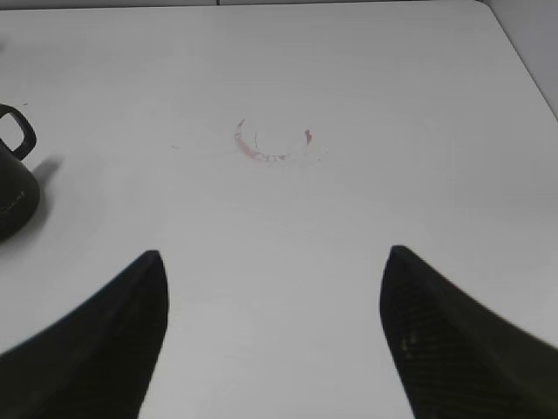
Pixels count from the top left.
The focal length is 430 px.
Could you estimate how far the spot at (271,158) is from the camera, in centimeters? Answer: Approximately 43.6 cm.
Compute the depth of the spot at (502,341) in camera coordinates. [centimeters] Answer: Approximately 7.5 cm.
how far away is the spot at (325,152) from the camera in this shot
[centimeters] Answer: Approximately 44.0 cm.
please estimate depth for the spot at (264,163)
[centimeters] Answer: Approximately 43.2 cm.
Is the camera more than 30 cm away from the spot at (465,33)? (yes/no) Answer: Yes.
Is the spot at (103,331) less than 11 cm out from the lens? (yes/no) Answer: Yes.
